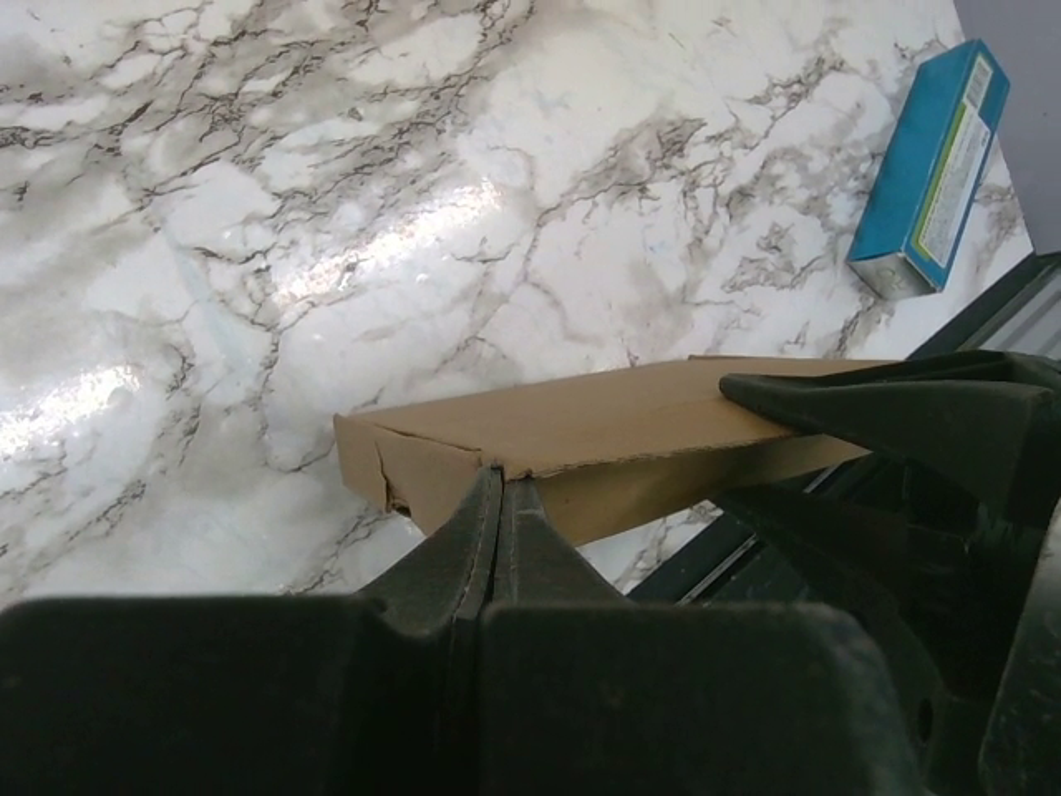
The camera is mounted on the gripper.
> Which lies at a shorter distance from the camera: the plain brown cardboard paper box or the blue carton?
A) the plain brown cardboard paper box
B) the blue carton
A
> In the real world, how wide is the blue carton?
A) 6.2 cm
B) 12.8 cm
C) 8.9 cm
A
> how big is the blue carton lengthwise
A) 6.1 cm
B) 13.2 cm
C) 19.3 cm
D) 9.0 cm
C
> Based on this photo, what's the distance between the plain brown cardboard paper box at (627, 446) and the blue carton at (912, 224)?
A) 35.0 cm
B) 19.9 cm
A
